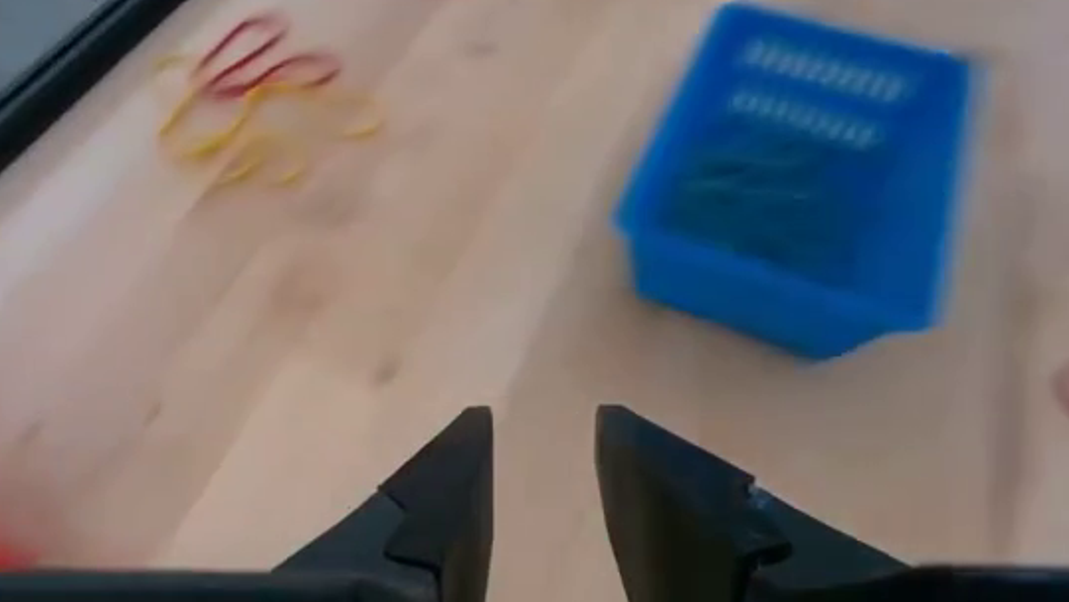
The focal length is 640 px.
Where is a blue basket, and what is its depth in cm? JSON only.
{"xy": [790, 197], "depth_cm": 30.9}
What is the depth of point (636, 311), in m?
0.286
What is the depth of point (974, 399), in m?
0.260
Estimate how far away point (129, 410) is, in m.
0.271
